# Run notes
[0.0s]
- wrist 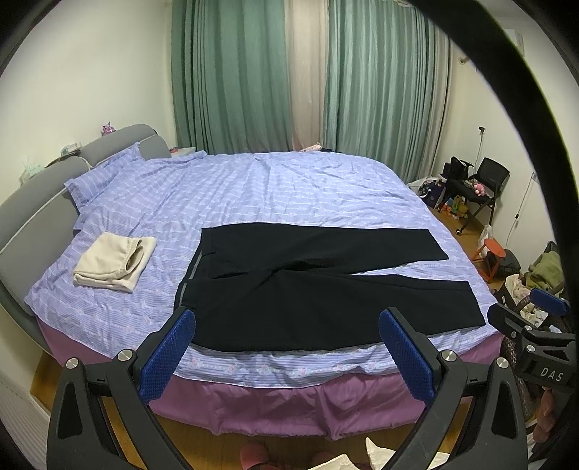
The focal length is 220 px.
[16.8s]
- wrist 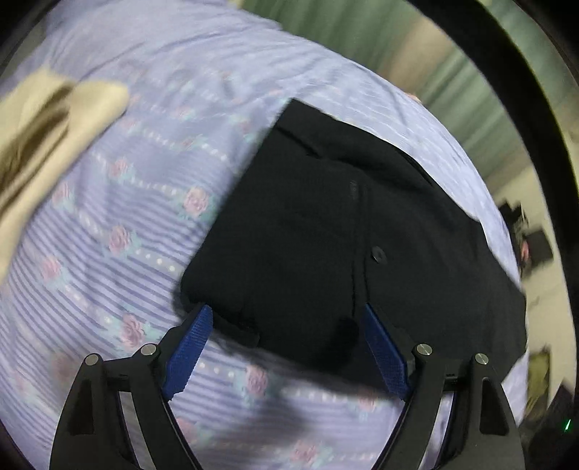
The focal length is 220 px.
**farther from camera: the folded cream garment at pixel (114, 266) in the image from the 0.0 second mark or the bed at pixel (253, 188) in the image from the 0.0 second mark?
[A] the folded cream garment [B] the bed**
[B] the bed

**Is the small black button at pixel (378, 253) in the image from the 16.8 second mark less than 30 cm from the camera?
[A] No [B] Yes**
[B] Yes

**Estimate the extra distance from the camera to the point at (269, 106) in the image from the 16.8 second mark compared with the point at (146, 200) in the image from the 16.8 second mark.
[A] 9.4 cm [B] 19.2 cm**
[A] 9.4 cm

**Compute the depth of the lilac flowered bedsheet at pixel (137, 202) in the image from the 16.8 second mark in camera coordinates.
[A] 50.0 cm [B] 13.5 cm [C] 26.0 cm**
[B] 13.5 cm

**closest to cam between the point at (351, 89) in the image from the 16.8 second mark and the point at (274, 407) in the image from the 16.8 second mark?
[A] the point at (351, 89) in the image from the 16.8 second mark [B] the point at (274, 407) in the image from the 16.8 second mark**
[B] the point at (274, 407) in the image from the 16.8 second mark

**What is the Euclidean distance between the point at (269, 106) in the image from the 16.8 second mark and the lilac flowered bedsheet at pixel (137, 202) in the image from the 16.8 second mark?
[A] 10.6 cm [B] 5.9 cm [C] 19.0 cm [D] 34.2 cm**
[C] 19.0 cm

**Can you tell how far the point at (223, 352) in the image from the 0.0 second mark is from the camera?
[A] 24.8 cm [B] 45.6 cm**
[B] 45.6 cm

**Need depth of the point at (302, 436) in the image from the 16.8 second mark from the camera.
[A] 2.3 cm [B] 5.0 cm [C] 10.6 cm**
[C] 10.6 cm

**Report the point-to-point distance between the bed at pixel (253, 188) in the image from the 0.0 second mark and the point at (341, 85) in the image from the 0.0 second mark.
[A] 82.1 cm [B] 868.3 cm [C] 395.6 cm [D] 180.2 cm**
[D] 180.2 cm

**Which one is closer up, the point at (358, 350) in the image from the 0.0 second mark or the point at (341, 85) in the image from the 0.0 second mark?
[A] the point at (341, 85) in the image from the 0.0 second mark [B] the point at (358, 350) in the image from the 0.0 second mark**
[B] the point at (358, 350) in the image from the 0.0 second mark

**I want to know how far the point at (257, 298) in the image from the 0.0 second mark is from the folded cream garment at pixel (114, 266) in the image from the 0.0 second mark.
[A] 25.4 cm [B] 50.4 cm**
[B] 50.4 cm

